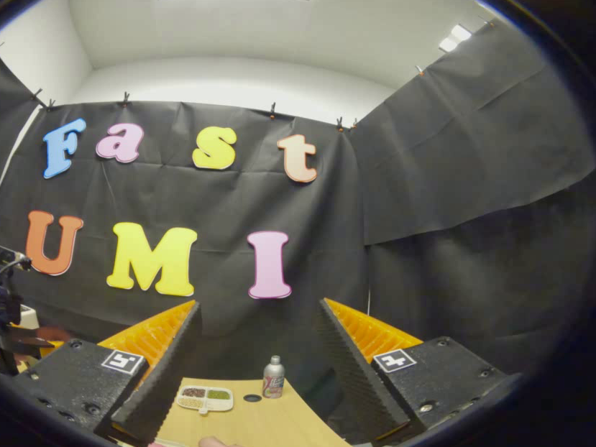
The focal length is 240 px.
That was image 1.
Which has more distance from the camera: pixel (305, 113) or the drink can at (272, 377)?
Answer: pixel (305, 113)
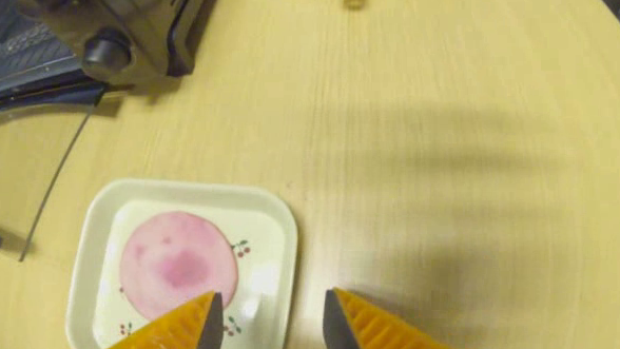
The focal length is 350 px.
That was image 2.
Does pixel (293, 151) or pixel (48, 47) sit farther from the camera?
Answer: pixel (48, 47)
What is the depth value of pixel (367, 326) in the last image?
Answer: about 11.5 centimetres
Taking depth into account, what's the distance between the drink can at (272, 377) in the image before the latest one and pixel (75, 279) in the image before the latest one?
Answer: about 83.2 centimetres
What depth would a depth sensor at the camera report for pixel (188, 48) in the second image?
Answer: about 27.5 centimetres
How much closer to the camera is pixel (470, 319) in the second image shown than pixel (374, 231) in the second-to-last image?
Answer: 78.6 centimetres
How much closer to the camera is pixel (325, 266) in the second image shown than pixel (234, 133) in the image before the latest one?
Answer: 76.2 centimetres
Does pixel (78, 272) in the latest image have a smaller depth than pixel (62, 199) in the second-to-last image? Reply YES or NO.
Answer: YES
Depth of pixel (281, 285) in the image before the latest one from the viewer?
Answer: about 85.7 centimetres
